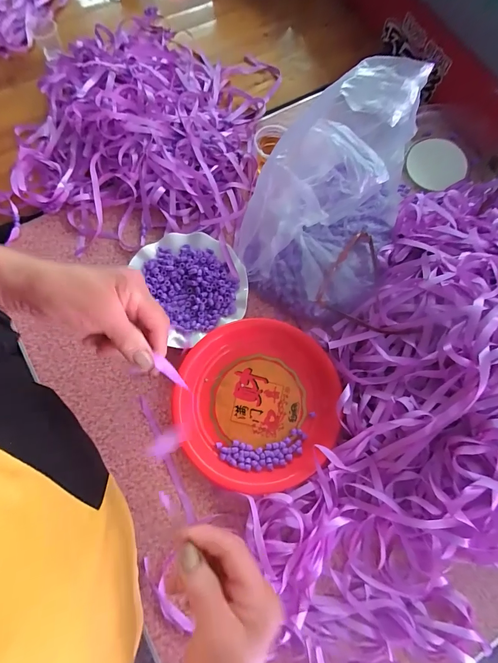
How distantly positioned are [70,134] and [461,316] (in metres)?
0.670

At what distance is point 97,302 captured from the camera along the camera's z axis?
0.257 meters

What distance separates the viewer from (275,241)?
18.25 inches

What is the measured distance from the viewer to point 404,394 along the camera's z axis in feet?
1.377

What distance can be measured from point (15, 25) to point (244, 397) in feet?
2.814

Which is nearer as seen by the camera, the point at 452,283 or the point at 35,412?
the point at 35,412

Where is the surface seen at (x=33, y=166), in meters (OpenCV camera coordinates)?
(-0.369, -0.284, 0.560)

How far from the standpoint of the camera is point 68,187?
54.2cm

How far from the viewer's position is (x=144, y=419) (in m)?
0.468

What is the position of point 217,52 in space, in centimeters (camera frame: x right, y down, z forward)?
(-7.0, -62.5, 72.9)

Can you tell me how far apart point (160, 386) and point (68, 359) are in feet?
0.476

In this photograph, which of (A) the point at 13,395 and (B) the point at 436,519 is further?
(B) the point at 436,519

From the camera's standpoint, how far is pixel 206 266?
50.9 cm

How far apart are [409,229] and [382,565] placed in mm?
481

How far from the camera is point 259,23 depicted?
0.716 meters

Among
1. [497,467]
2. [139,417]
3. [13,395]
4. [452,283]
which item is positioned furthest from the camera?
[139,417]

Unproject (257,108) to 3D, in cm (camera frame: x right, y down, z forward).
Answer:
(1.6, -43.5, 63.6)

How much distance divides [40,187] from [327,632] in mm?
772

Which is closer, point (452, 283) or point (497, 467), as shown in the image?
point (497, 467)

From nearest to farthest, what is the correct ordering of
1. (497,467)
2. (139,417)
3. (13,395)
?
(13,395) < (497,467) < (139,417)

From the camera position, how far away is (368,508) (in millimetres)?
413

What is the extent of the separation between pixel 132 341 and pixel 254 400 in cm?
24.3

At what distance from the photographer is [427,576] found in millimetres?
402
